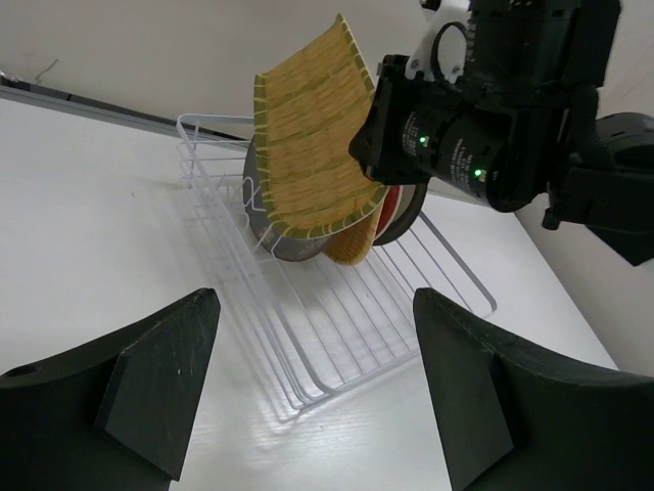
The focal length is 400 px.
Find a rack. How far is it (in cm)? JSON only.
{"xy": [332, 326], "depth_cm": 54.1}
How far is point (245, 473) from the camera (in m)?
0.382
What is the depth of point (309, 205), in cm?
42.7
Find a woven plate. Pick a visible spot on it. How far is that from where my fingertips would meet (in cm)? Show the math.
Where the fingertips would meet: at (314, 295), depth ≈ 14.9 cm
Woven plate: at (312, 102), depth ≈ 42.6 cm
Ahead = object depth - fingertip depth = 42.6 - 14.9 = 27.7 cm
Right of the fingertips ≈ -1.3 cm
Down from the fingertips ≈ -17.5 cm
Straight-line distance = √(ahead² + right² + down²) = √(27.7² + (-1.3)² + (-17.5)²) = 32.8 cm
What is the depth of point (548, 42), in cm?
19.3
